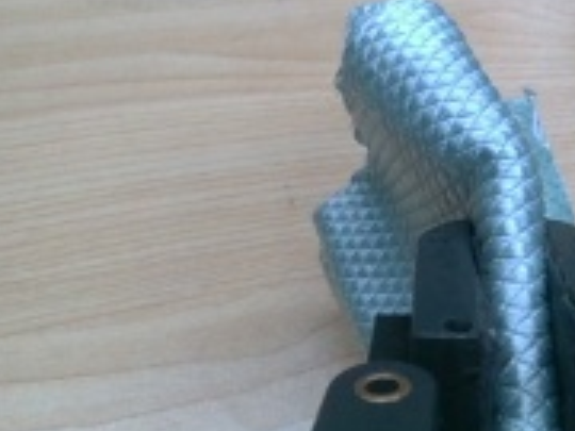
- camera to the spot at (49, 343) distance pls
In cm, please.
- 18.6cm
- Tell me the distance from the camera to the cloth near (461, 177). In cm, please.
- 9.7cm
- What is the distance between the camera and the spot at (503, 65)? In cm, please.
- 22.6cm
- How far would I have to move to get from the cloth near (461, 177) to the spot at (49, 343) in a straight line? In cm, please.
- 12.7cm
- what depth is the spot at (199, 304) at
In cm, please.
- 18.8cm
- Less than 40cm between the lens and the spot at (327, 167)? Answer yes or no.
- yes
